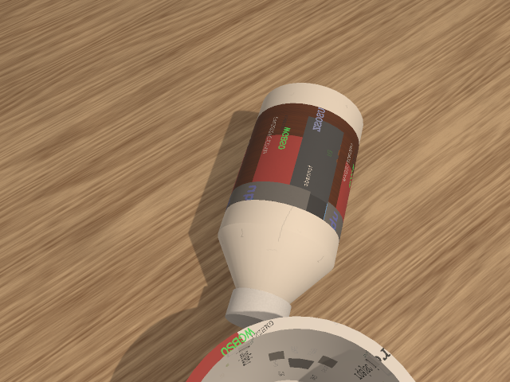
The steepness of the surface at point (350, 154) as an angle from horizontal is 60 degrees.
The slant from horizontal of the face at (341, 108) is 32 degrees.
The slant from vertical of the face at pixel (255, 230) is 50 degrees.
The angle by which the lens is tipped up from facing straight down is 29 degrees.
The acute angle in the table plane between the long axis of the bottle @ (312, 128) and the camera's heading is 17 degrees.
